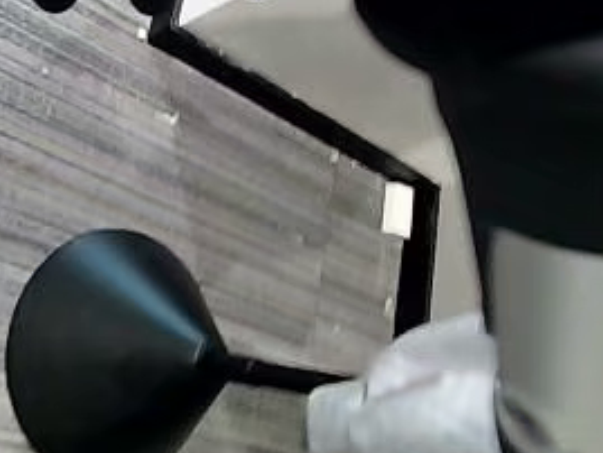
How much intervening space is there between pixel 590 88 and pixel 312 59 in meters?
0.822

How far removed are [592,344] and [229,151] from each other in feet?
2.483

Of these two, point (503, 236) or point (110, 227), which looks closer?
point (503, 236)

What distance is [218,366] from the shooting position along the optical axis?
0.684m

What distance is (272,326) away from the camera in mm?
883

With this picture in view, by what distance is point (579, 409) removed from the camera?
0.420 feet

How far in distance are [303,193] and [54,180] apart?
0.350 metres

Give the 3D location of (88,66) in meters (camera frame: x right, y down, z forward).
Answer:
(-0.229, -0.174, 0.722)

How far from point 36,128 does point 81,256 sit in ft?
0.460

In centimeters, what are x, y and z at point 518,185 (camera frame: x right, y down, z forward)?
(2.6, -0.5, 9.3)

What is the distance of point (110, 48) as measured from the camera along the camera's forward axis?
74.3 centimetres

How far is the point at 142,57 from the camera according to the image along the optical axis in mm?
771

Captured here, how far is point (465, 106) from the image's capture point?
8.6cm

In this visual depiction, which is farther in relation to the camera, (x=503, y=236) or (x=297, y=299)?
(x=297, y=299)

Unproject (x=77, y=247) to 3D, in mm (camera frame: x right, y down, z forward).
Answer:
(-226, 23, 688)

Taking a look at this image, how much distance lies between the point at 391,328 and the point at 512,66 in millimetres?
979

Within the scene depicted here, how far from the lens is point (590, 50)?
0.065m

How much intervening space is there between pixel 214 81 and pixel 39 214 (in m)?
0.281

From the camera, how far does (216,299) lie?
829 mm

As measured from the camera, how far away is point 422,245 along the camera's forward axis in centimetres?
109.2
